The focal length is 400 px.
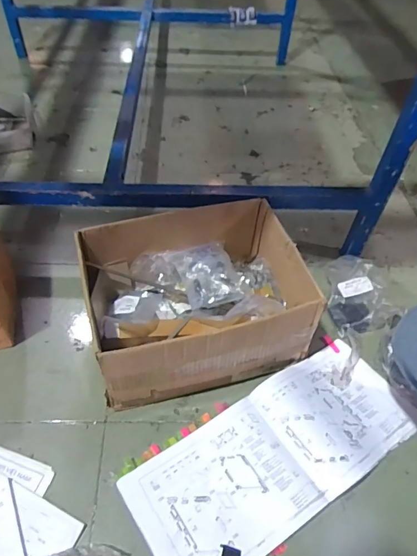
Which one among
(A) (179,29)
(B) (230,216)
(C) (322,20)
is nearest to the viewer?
(B) (230,216)

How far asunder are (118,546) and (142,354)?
282 millimetres

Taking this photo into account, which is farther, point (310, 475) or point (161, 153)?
point (161, 153)

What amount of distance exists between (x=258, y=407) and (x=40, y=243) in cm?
64.5

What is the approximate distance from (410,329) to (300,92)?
1.179 metres

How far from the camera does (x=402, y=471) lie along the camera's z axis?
2.243 ft

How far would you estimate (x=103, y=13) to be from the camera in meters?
1.455

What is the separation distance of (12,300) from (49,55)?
1.143 meters

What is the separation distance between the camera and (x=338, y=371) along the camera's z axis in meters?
0.786

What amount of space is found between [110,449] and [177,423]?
0.403ft

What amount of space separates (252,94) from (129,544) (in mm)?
1408

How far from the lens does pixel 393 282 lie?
969 mm

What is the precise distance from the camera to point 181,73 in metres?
1.496

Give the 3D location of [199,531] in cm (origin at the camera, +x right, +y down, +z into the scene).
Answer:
(-1.3, 37.7, 57.5)

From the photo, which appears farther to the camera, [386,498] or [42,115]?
[42,115]

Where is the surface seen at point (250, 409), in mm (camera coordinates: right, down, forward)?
(75, 234, 704)

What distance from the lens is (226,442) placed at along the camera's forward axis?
66.6cm

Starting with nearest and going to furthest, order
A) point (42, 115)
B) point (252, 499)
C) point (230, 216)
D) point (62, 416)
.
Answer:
1. point (252, 499)
2. point (62, 416)
3. point (230, 216)
4. point (42, 115)

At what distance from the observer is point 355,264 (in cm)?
94.9

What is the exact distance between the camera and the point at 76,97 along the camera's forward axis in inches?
51.34

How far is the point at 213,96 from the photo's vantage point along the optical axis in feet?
4.723

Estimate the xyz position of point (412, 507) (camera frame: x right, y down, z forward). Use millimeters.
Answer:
(326, 368, 641)
